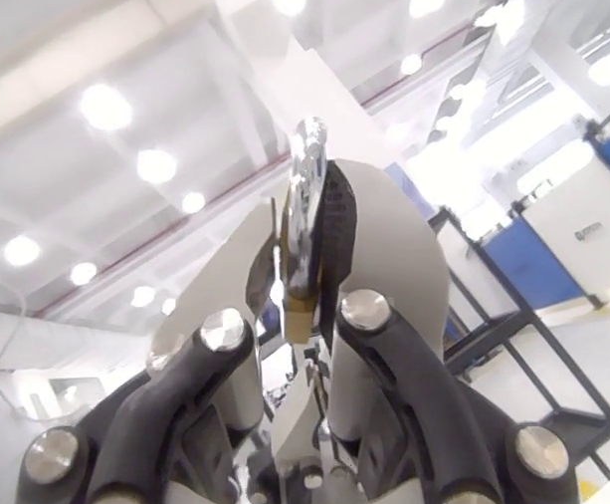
Q1. camera to the surface at (110,346) distance pls
[m] Round it. Tell me briefly.
A1. Close to 5.9 m.

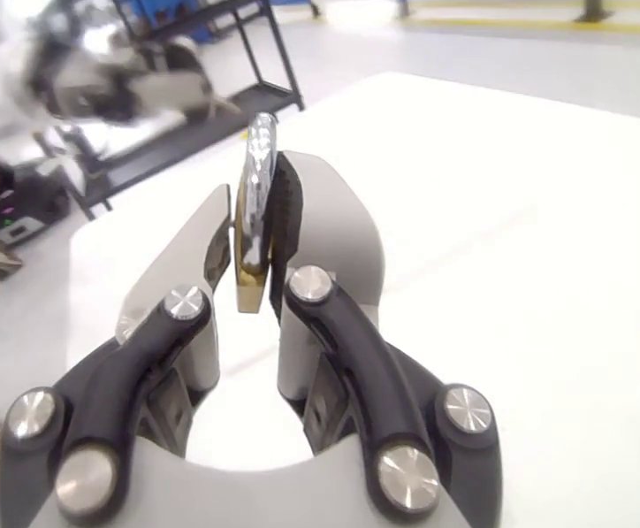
Q2. camera to the surface at (484,72) distance pls
[m] Round it. Tell me briefly.
A2. Close to 2.0 m.

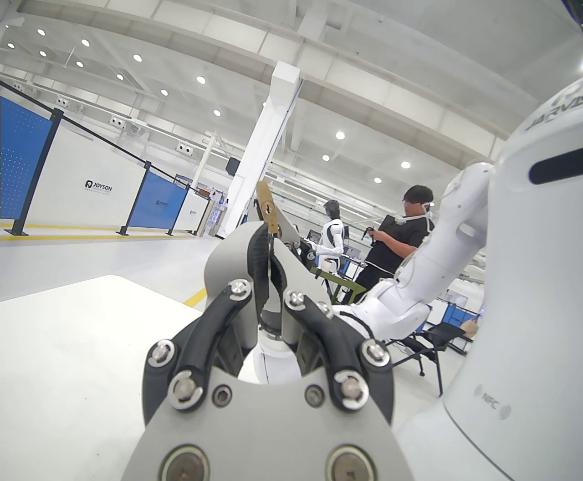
Q3. camera to the keyhole at (267,209) distance pls
[m] Round it. Tell me briefly.
A3. Close to 0.2 m.

